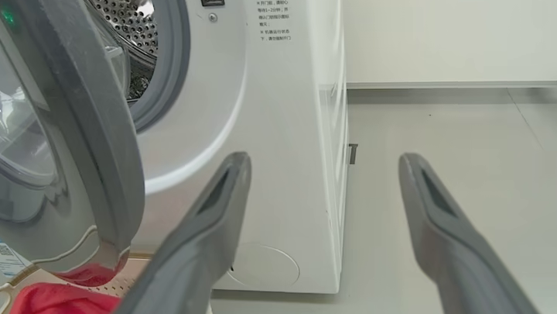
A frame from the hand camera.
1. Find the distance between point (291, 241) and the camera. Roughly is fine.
~0.51 meters.
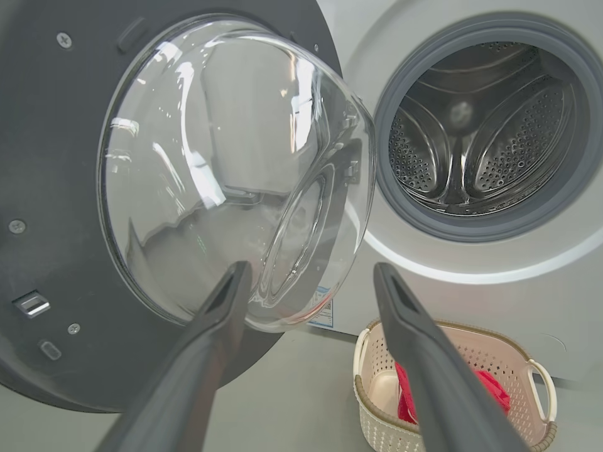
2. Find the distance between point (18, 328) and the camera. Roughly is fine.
~0.17 meters.
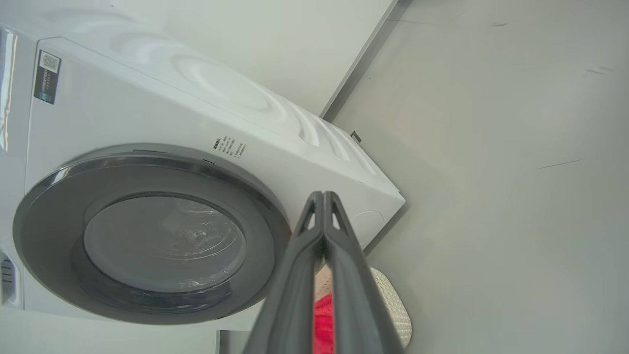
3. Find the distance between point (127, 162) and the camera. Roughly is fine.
~0.33 meters.
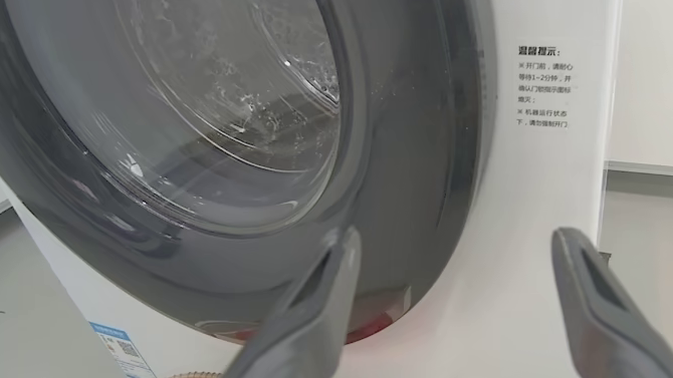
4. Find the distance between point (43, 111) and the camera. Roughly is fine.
~0.48 meters.
